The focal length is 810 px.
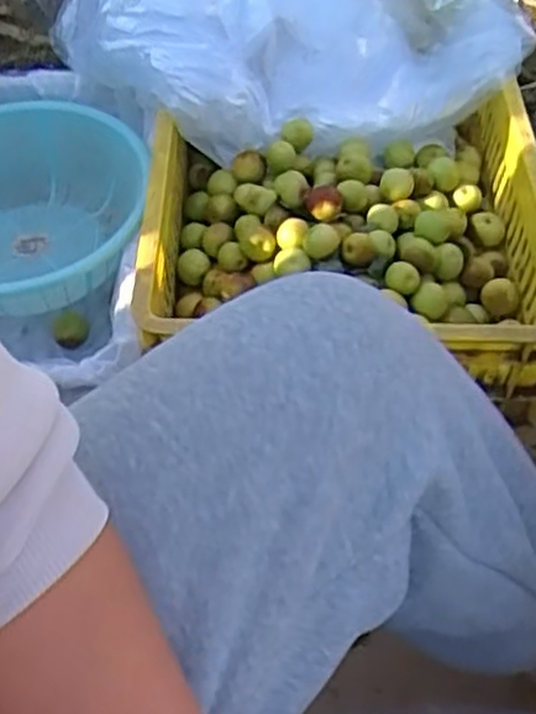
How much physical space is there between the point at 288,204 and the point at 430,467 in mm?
424

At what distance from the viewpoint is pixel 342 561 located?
0.42 m

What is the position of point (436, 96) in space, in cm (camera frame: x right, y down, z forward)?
(17.5, -27.0, 82.1)

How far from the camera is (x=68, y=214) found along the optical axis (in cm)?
90.3

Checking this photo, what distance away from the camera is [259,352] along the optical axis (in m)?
0.41

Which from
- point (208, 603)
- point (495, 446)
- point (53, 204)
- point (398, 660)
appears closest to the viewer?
point (208, 603)

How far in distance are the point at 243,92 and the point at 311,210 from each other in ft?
0.46

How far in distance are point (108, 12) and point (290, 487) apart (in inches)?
22.94

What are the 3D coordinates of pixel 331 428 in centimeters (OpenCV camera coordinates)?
(3.1, 3.4, 39.9)

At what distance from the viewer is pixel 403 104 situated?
0.83 m

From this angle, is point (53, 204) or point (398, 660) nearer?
point (398, 660)

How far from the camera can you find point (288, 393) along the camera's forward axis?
0.40 meters

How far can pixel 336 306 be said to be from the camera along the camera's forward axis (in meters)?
0.42

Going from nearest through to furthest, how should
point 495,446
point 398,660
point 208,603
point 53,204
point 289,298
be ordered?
point 208,603 → point 289,298 → point 495,446 → point 398,660 → point 53,204

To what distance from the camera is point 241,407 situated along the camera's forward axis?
1.293 feet

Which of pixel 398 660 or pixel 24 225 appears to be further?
pixel 24 225

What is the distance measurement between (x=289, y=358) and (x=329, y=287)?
2.10 inches

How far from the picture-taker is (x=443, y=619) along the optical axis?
51.4 centimetres

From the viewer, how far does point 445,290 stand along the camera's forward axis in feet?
2.50

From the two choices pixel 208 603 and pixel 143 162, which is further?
pixel 143 162

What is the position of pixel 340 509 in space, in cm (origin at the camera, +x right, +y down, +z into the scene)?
(3.6, 7.6, 41.3)

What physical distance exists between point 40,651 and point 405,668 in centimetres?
55.5

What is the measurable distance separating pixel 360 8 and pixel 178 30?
212 millimetres
